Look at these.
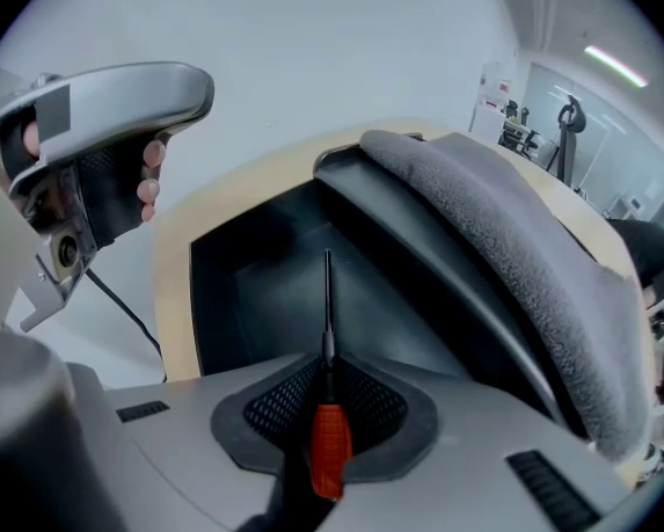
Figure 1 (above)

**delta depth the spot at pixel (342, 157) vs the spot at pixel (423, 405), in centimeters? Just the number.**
9.4

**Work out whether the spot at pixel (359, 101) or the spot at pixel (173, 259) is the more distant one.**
spot at pixel (359, 101)

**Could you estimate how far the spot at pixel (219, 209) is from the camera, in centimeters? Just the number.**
25.5

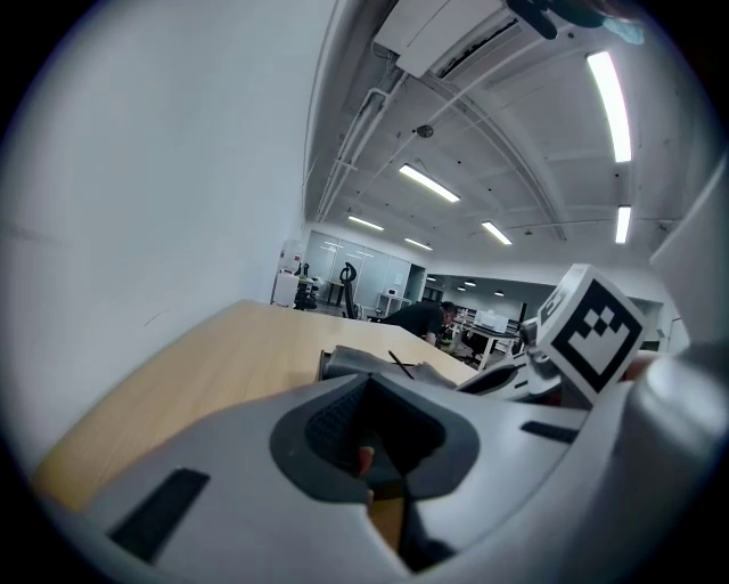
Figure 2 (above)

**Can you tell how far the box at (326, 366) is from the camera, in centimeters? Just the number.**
27.8

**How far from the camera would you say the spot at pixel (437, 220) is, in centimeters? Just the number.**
488.4

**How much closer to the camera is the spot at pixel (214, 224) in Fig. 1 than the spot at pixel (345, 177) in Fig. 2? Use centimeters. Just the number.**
231.6

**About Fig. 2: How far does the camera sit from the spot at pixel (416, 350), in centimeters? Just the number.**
73.6

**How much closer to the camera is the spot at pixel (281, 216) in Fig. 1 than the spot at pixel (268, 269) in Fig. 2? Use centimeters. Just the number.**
139.1

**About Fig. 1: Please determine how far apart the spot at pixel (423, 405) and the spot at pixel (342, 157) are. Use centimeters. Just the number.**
18.2

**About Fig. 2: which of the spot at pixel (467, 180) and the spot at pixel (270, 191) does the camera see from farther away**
spot at pixel (467, 180)

